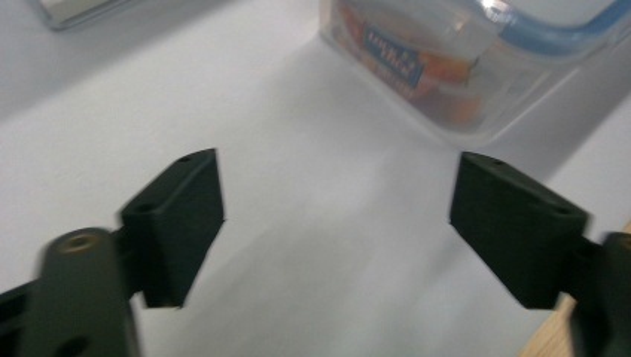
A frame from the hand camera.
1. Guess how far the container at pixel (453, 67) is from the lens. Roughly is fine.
About 13 cm from the camera.
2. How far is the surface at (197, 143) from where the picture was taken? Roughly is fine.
Close to 15 cm.
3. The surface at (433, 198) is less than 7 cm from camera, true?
no
